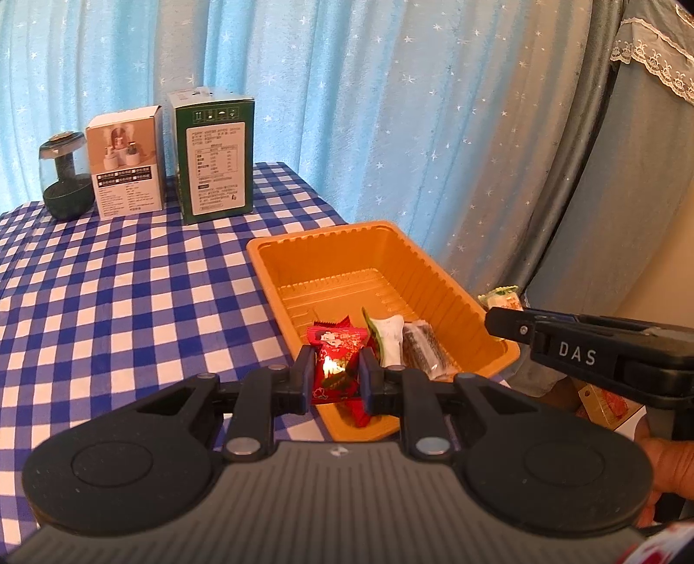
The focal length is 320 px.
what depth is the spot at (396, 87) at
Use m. Depth: 0.743 meters.
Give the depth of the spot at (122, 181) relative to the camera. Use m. 0.473 meters, roughly.
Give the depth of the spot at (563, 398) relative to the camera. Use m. The spot at (563, 398) sits about 1.118 meters away.
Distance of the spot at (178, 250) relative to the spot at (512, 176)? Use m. Around 1.062 meters, point to point.
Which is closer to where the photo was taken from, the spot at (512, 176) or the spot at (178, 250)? That would be the spot at (178, 250).
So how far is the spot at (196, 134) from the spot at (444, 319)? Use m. About 0.439 meters apart.
